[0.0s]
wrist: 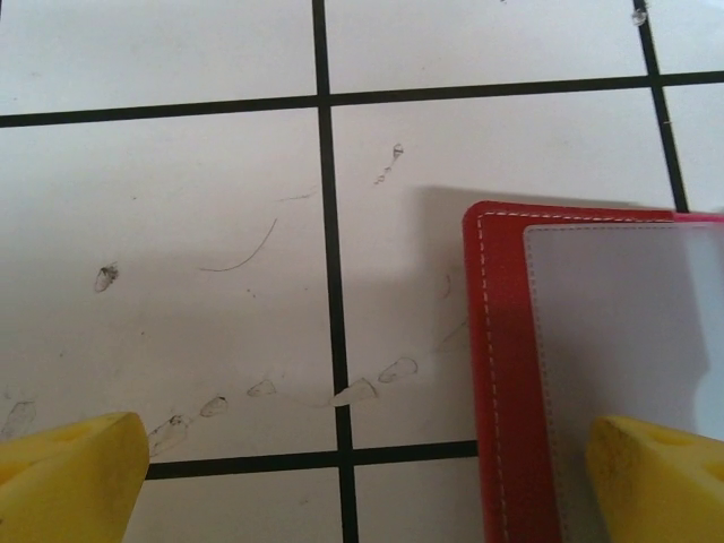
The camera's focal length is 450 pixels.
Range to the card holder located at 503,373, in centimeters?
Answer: roughly 10.6 cm
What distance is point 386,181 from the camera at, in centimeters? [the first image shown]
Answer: roughly 12.7 cm
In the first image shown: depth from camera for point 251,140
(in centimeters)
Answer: roughly 12.9 cm
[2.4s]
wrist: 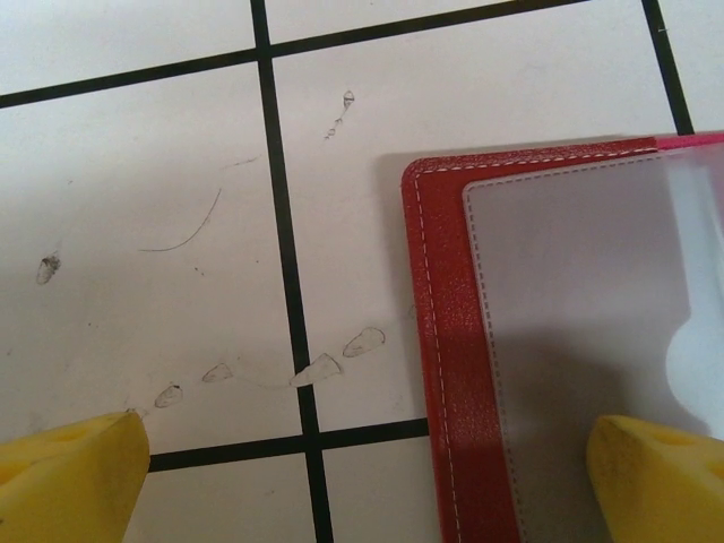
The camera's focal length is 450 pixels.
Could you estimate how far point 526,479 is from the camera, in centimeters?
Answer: roughly 9.5 cm
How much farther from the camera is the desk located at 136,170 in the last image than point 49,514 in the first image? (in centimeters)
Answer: 4.8 cm
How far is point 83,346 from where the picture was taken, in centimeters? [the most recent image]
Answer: roughly 11.0 cm
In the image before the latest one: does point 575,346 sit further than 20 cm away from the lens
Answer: no
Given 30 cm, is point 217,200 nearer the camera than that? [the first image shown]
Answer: yes
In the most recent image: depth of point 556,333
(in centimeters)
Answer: roughly 10.0 cm
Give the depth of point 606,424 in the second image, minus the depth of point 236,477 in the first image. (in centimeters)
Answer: -2.6 cm
